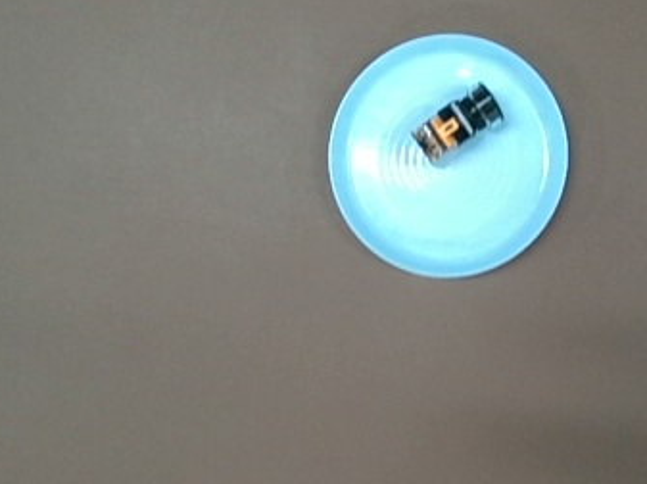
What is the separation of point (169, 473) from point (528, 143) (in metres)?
0.411

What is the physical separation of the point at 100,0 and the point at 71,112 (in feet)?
0.306

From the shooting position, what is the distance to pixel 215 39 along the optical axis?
63.3 centimetres

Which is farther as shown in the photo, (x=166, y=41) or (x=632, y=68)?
(x=166, y=41)

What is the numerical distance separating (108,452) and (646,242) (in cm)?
48.7

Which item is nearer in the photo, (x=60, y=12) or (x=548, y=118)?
(x=548, y=118)

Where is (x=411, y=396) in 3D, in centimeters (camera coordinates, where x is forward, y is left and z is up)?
(60.6, -7.3, -12.8)

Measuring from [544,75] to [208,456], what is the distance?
421mm

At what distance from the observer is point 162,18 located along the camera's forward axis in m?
0.642

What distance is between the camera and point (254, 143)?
2.062 ft

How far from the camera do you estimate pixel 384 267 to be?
23.97 inches

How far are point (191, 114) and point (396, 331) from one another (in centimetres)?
24.5

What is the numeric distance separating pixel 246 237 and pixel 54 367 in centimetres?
20.6

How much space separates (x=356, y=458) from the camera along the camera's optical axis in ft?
2.024

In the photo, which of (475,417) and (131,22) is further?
(131,22)

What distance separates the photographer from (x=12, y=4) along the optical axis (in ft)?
2.190

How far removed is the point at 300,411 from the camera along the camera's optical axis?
626 mm

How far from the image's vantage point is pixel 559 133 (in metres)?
0.564

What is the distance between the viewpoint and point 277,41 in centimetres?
62.3

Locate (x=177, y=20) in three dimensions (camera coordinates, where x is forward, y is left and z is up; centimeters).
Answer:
(63.9, 11.5, 17.8)

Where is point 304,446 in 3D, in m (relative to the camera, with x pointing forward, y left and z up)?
(0.626, 0.016, -0.173)
